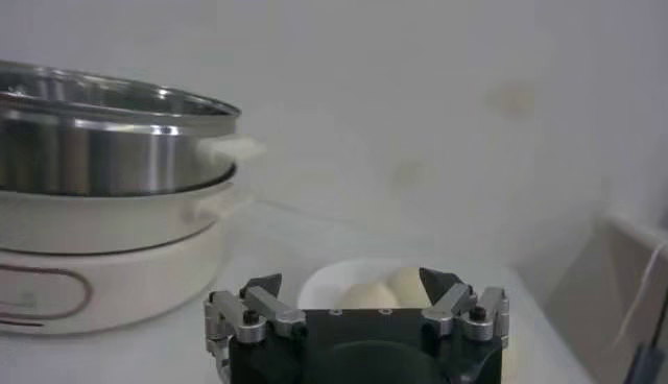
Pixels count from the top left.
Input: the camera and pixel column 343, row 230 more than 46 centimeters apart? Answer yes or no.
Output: yes
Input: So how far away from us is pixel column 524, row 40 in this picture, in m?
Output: I'd say 0.593 meters.
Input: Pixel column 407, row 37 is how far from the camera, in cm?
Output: Somewhere near 61.9 centimeters.
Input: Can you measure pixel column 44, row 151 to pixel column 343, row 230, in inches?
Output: Around 20.3 inches.
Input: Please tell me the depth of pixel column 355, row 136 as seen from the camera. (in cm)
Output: It's about 67.7 centimeters away.
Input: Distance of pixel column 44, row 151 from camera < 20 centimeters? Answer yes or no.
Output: no
